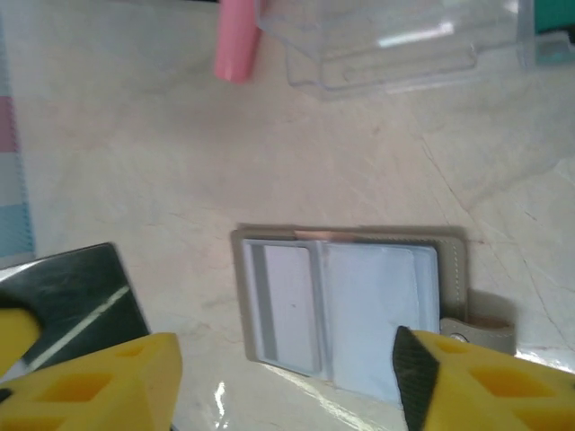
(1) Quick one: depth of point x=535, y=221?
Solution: ~15.3 cm
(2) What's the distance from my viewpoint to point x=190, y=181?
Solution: ~29.3 cm
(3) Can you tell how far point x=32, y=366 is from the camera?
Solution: ~14.8 cm
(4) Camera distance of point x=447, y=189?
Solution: ~17.2 cm
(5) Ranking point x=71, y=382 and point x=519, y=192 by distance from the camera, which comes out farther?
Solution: Point x=519, y=192
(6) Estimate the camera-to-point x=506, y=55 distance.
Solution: ~14.8 cm
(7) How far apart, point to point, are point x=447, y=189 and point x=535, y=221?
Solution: ~3.8 cm
